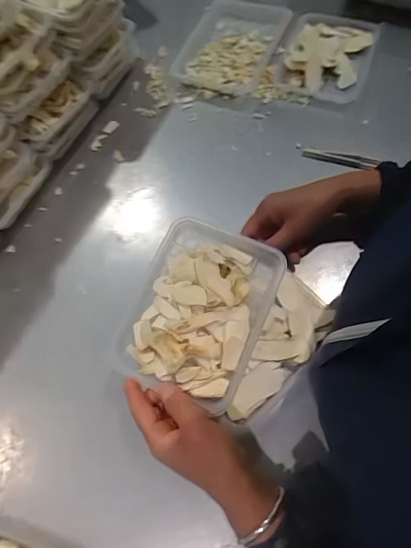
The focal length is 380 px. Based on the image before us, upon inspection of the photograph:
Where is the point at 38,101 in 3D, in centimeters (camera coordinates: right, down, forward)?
(-23.7, -24.4, 53.5)

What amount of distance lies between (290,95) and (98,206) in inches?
14.37

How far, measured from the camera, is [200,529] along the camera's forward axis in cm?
39.2

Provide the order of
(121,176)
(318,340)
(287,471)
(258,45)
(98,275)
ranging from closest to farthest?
(287,471)
(318,340)
(98,275)
(121,176)
(258,45)

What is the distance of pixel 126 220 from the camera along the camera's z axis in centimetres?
55.3

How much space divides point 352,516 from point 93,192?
0.53 m

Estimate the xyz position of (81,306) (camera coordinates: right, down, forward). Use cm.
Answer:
(-16.4, 4.3, 49.9)

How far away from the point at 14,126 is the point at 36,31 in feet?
0.41

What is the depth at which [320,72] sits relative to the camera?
625mm

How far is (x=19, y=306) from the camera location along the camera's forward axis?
0.50m

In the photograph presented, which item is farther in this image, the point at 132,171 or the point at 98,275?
the point at 132,171

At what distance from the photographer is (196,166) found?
0.58 meters

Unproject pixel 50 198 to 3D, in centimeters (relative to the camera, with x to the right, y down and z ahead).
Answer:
(-23.4, -11.3, 57.1)

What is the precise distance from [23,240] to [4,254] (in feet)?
0.11

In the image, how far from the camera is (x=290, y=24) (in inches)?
26.82

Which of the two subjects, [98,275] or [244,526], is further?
[98,275]

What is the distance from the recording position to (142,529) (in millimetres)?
392

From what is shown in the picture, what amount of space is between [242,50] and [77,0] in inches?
11.29

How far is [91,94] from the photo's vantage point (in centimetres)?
59.5

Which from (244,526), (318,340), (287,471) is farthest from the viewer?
(318,340)

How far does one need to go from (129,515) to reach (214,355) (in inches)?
7.67

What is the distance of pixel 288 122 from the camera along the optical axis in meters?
0.60

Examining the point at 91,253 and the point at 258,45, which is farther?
the point at 258,45
